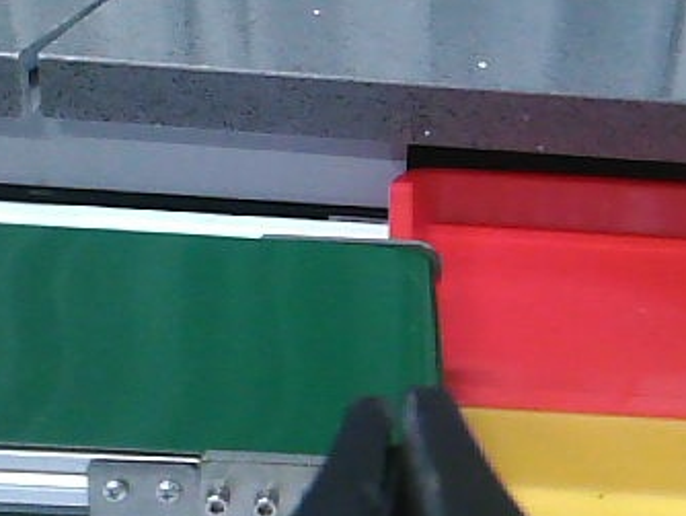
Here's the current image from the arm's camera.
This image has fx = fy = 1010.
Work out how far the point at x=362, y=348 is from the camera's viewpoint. Somewhere near 0.371 meters.
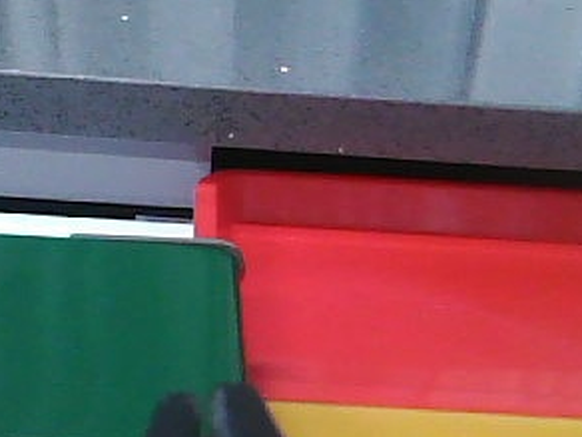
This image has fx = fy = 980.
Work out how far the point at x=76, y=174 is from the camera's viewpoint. Somewhere near 0.615 meters.
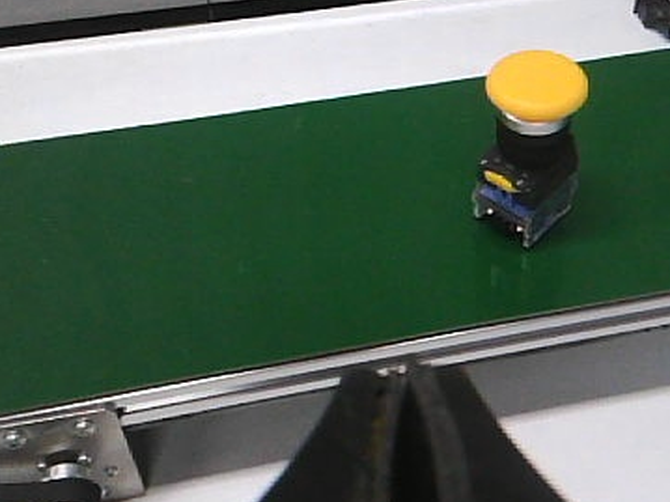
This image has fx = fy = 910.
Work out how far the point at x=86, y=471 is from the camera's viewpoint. Somewhere near 0.364 meters.
